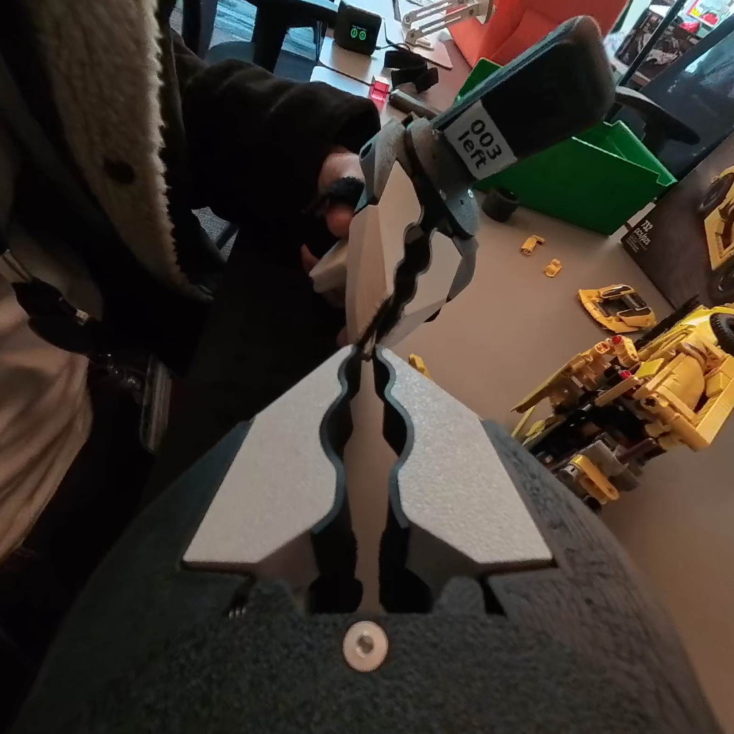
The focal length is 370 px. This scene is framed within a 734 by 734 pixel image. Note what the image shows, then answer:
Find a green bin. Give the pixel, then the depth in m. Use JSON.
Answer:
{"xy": [572, 176], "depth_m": 0.539}

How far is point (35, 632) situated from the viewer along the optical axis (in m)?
0.176

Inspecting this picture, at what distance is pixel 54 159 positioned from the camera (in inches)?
8.62

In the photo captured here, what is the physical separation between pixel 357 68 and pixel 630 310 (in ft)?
2.074

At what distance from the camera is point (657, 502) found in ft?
0.979

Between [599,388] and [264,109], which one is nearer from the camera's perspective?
[599,388]

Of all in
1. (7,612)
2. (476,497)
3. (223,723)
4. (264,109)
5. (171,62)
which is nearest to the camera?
(223,723)

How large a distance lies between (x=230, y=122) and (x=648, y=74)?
11.821 feet

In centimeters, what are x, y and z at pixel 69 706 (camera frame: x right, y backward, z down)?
(-3.8, -4.5, 4.4)

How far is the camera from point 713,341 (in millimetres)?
227

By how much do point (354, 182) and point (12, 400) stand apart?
0.212 m

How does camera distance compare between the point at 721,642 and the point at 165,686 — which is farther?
the point at 721,642

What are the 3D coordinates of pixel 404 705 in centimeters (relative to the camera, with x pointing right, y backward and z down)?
(0.5, -4.2, 4.0)

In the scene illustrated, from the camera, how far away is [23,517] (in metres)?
0.193

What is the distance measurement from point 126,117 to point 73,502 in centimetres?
20.4

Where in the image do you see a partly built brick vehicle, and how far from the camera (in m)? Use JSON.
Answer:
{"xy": [639, 397], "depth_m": 0.177}

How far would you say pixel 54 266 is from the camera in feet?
0.801

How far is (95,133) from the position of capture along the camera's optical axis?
19.4cm

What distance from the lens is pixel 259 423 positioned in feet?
0.310
